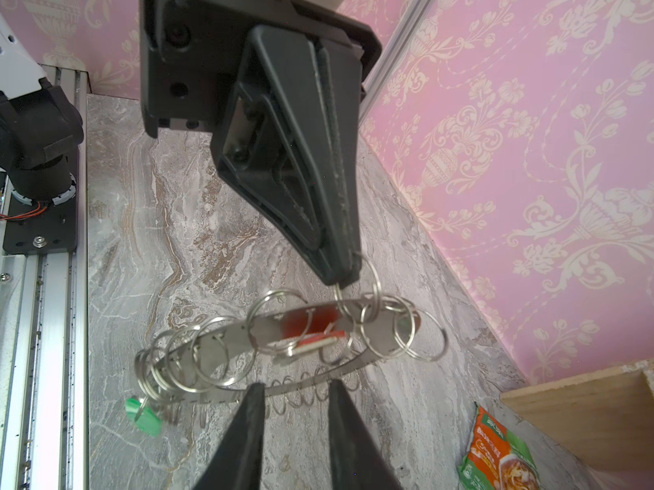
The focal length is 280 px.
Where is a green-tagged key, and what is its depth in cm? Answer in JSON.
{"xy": [150, 424], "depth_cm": 29.3}
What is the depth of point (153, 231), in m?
0.425
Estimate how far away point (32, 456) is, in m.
0.255
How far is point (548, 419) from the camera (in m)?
0.470
